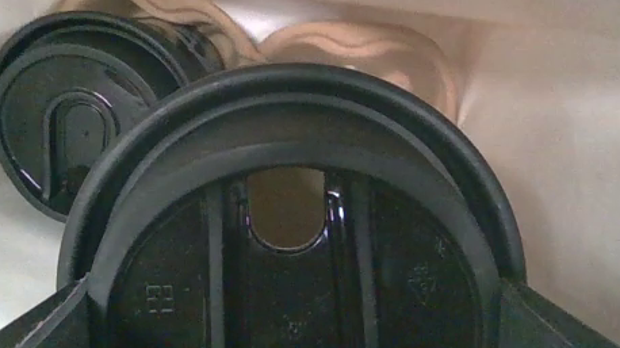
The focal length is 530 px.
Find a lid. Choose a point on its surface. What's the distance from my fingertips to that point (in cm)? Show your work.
Where the fingertips would meet: at (294, 310), depth ≈ 9.6 cm
Lid: at (333, 331), depth ≈ 8.9 cm
Forward = object depth - fingertip depth = 8.9 - 9.6 = -0.7 cm
Right of the fingertips ≈ 0.6 cm
Down from the fingertips ≈ 0.1 cm
Straight-line distance = sqrt(forward^2 + right^2 + down^2) = sqrt((-0.7)^2 + 0.6^2 + 0.1^2) = 0.9 cm
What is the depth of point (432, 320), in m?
0.08
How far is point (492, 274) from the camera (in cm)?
8.5
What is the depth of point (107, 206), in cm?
9.5
